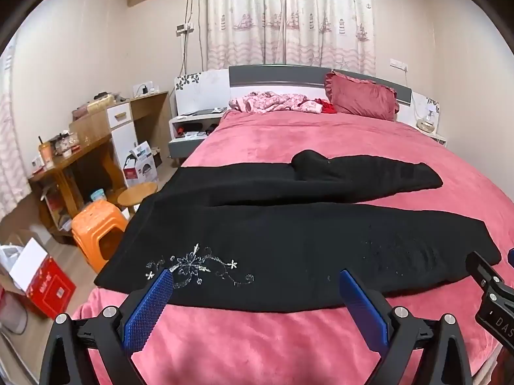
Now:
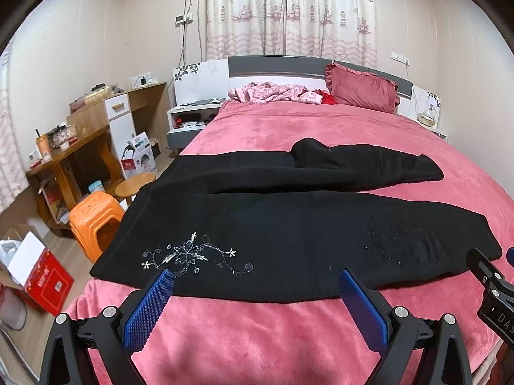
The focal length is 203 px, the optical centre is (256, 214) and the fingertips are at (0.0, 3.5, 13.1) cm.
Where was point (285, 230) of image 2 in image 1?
[285, 242]
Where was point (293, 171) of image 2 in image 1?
[293, 183]
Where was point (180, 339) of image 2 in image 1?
[183, 346]
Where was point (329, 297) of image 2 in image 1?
[327, 306]
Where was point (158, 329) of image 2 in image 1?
[161, 337]
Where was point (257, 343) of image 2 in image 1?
[257, 351]
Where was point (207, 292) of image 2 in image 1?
[210, 302]
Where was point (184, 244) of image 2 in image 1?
[187, 256]
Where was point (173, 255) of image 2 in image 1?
[176, 266]
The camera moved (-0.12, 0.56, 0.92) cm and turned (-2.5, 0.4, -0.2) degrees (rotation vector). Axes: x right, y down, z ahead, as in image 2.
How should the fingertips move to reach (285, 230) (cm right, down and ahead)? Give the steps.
Same point in image 1: (285, 242)
Lens distortion: small
Corrected for the turn = (285, 242) rotated by (2.5, -0.4, 0.2) degrees = (283, 233)
Shift in y = 233 - 230 = 3 px, too small to triangulate
Depth by eye ≈ 28.7 cm
Right of the camera = (x - centre x) × depth / focal length = (285 - 256) × 28.7 / 203 = 4.1 cm
Down from the camera = (y - centre y) × depth / focal length = (230 - 214) × 28.7 / 203 = 2.3 cm
Offset = (right, down, depth) - fingertips = (4.1, 2.3, 28.7) - (0.0, 3.5, 13.1) = (4.1, -1.2, 15.6) cm
Between the fingers? no
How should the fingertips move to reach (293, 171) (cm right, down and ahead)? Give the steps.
Same point in image 1: (293, 183)
Lens distortion: small
Corrected for the turn = (293, 183) rotated by (2.5, -0.4, 0.2) degrees = (292, 174)
Shift in y = 174 - 171 = 3 px, too small to triangulate
Depth by eye ≈ 34.7 cm
Right of the camera ≈ 6.5 cm
Down from the camera ≈ -7.5 cm
Offset = (right, down, depth) - fingertips = (6.5, -7.5, 34.7) - (0.0, 3.5, 13.1) = (6.5, -11.0, 21.6) cm
Between the fingers? no
